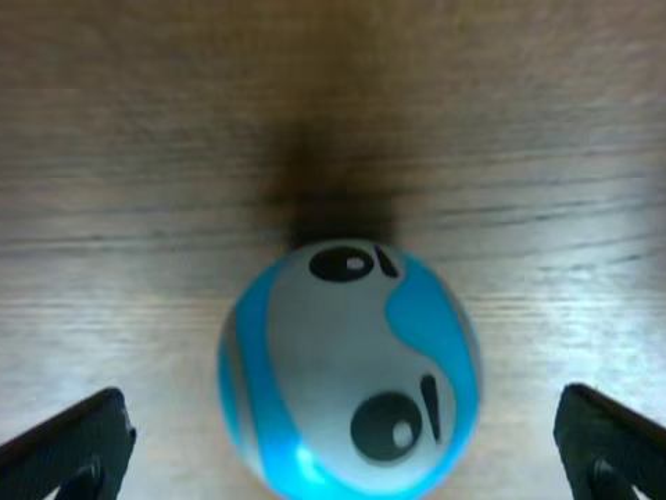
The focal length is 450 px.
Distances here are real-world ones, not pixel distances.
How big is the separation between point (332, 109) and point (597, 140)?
7.0 cm

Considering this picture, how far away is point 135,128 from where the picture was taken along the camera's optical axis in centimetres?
11.6

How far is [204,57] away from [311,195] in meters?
0.04

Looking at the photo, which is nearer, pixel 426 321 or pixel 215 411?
pixel 426 321

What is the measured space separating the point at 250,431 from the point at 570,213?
0.10 meters

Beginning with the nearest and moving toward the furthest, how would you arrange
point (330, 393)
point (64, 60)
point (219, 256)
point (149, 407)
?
point (330, 393), point (64, 60), point (219, 256), point (149, 407)

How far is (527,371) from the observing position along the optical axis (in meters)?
0.15

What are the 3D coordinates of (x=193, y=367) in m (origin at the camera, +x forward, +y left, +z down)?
(0.148, 0.045, 0.038)

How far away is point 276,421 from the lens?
0.261 ft

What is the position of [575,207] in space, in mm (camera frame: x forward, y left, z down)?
(123, -68, -12)

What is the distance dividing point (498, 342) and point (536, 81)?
79 millimetres

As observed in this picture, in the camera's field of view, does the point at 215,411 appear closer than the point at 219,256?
No

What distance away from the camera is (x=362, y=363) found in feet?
0.26

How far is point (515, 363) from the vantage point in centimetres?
14.6

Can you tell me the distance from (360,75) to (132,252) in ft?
0.26

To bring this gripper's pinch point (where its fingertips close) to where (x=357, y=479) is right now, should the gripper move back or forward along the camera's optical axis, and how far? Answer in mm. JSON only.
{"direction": "back", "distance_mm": 17}

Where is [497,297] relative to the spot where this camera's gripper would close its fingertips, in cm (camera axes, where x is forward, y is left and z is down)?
(4.1, -4.8, -1.9)

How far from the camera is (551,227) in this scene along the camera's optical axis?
12.6cm

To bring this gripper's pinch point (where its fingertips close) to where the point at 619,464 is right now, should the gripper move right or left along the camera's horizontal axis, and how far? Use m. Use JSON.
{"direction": "right", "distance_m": 0.046}

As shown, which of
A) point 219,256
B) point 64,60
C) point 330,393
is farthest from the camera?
point 219,256

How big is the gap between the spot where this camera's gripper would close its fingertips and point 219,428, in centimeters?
8.2

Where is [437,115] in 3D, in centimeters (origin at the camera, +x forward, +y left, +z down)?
(11.4, -2.7, -3.4)

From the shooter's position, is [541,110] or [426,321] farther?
[541,110]

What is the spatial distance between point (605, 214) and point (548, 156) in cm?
2.6

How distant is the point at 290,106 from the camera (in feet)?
0.37

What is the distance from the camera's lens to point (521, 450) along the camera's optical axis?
163 mm

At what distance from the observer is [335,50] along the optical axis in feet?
0.35
